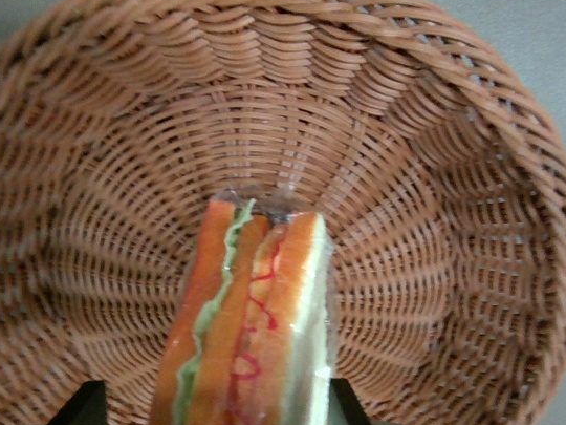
Give me the direct distance from the surface at (143, 47) to the surface at (149, 215). Measure in millimetres. Leave out the unit.
Answer:
78
Find the difference in distance from the camera, the surface at (143, 47) versus the unlabelled sandwich at (241, 364). Measure in millimetres. Leave out the unit.
Answer:
29
how far is the surface at (420, 396) from the unlabelled sandwich at (241, 364) in real life
Measure in millimetres. Leave out the unit.
Answer:
151
Would you say the surface at (149, 215) is behind the surface at (281, 386), depth-wise, from the camera's view?
Answer:
Yes
Is the surface at (31, 252) out past 130 millimetres from the camera?
Answer:
Yes
Distance between the surface at (281, 386) and the surface at (225, 267) please
Measure in millimetres. Leave out the unit.
Answer:
50
distance camera the surface at (447, 136)
Measure in millimetres. Leave out the unit.
Answer:
170
